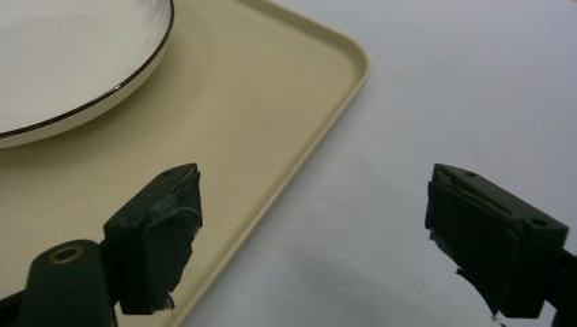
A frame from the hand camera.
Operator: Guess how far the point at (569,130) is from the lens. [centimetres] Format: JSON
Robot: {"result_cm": 21.1}
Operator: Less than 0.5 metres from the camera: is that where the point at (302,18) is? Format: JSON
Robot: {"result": true}
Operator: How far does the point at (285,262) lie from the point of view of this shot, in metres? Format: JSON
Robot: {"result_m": 0.150}
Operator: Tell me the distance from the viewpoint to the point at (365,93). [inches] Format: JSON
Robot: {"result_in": 8.4}
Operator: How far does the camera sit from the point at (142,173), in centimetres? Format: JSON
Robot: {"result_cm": 16.6}
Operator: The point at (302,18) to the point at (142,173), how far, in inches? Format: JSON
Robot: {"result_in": 6.5}
